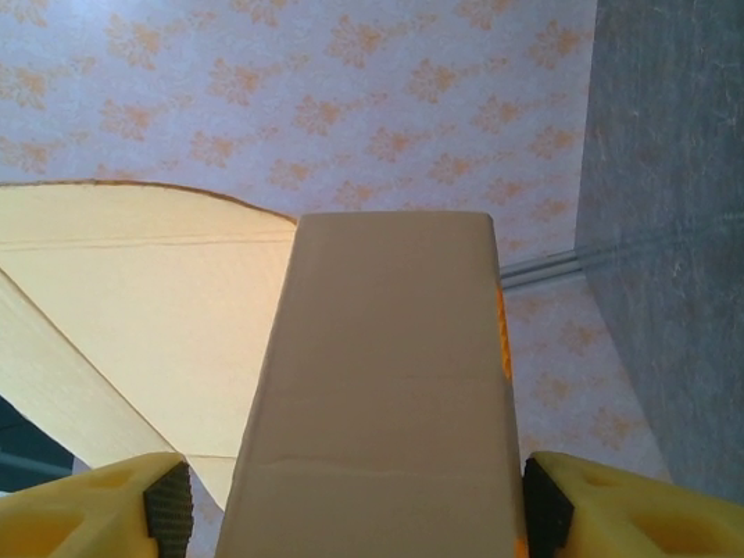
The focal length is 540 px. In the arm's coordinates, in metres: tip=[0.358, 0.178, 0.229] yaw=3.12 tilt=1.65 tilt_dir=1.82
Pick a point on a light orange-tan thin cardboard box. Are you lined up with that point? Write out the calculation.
Light orange-tan thin cardboard box: pixel (376, 490)
Spot straight below the gripper: right of the picture
Offset right in the picture ≈ -0.013 m
Offset up in the picture ≈ 0.010 m
Picture right, in the arm's axes = (cos(yaw), sin(yaw)) = (cos(3.12), sin(3.12)) = (-1.000, 0.022)
Picture up, in the arm's axes = (-sin(yaw), cos(yaw)) = (-0.022, -1.000)
Move = offset right × picture right + offset up × picture up = -0.013 × (-1.000, 0.022) + 0.010 × (-0.022, -1.000) = (0.013, -0.010) m
Target = tip + move = (0.358, 0.178) + (0.013, -0.010) = (0.371, 0.168) m
Distance to move = √(0.013² + (-0.010)²) = 0.016 m
Lined up (within 0.02 m)? 0.016 < 0.02, so yes
